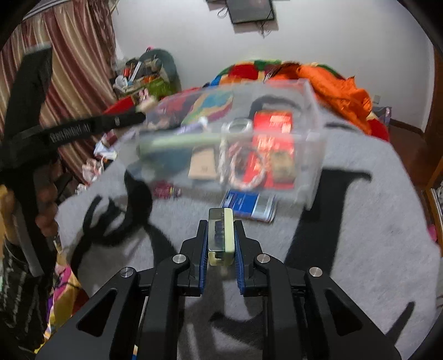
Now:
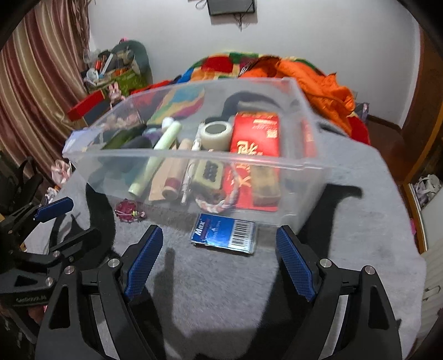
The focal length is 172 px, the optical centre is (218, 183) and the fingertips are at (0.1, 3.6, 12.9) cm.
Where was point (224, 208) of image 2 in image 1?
[248, 187]
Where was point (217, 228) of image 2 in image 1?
[242, 201]
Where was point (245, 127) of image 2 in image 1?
[263, 123]
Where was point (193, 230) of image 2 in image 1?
[222, 203]
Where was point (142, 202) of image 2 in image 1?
[178, 183]
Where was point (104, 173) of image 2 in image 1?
[142, 161]
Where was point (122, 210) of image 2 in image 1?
[160, 189]
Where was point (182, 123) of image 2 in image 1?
[213, 124]
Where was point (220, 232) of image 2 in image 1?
[244, 204]
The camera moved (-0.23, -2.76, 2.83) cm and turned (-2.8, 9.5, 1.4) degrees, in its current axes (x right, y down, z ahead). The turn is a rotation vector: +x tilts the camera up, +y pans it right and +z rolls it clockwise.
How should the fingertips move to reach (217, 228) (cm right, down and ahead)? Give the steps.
Match in image 1: (242, 201)
Lens distortion: small
Without the rotation = (242, 201) rotated by (2.8, -9.5, -1.4) degrees = (214, 192)
Shift in y = 192 - 228 = -36 px
Pixels from centre = 192 - 183 = 9 px
Depth = (focal length * move down - pixels from centre * move ahead) / shift = (172 * (-2.76) - 9 * 2.83) / (-36) = (-474.72 - 25.47) / (-36) = -500.19 / (-36) = 13.9 cm
Right of the camera = (x - centre x) * depth / focal length = (217 - 218) * 13.9 / 172 = -0.1 cm
Down from the camera = (y - centre y) * depth / focal length = (228 - 183) * 13.9 / 172 = 3.6 cm
From the fingertips = (right, down, depth) - fingertips = (-0.1, 3.6, 13.9) - (0.1, 3.6, 12.9) = (-0.2, 0.0, 1.0) cm
If I closed now, would that point be between the fingertips? maybe
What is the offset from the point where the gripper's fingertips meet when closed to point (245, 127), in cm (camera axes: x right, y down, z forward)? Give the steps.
Match in image 1: (263, 123)
Lens distortion: too large to triangulate
Estimated depth: about 19.0 cm
Right of the camera: about 3.2 cm
Down from the camera: about -6.6 cm
From the fingertips = (right, down, depth) - fingertips = (3.2, -6.6, 19.0) - (0.1, 3.6, 12.9) = (3.1, -10.2, 6.1) cm
If I closed now, would that point be between the fingertips? no
